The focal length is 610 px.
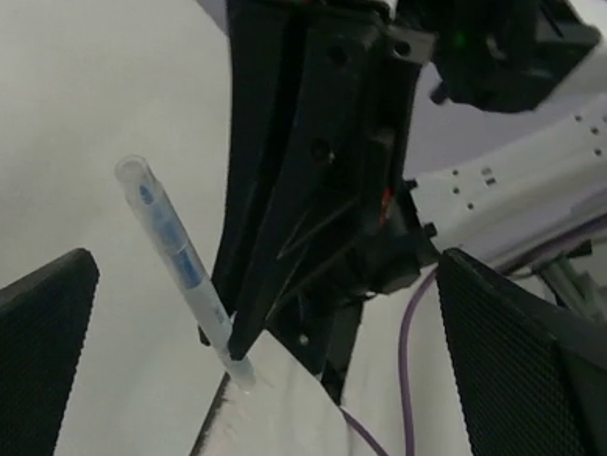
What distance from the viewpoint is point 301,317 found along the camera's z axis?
1.911 feet

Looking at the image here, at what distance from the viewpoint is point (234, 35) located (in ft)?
0.679

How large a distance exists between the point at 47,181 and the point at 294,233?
287 mm

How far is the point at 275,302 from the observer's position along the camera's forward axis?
0.231 meters

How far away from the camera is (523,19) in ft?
0.953

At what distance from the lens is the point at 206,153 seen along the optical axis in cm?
60.6

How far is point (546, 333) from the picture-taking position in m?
0.093

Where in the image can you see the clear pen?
(175, 253)

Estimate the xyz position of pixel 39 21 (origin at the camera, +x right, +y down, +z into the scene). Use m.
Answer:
(-0.227, -0.178, 0.506)

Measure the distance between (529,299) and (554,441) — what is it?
0.085 ft

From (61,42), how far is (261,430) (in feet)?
1.198

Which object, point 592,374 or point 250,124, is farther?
point 250,124

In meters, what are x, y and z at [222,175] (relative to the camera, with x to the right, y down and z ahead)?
(-0.082, -0.053, 0.608)

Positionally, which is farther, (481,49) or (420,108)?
(420,108)

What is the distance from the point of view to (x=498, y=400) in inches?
4.30

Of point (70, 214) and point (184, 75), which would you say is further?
point (184, 75)

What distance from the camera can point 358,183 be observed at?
23.7 centimetres

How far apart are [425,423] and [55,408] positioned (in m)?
0.613
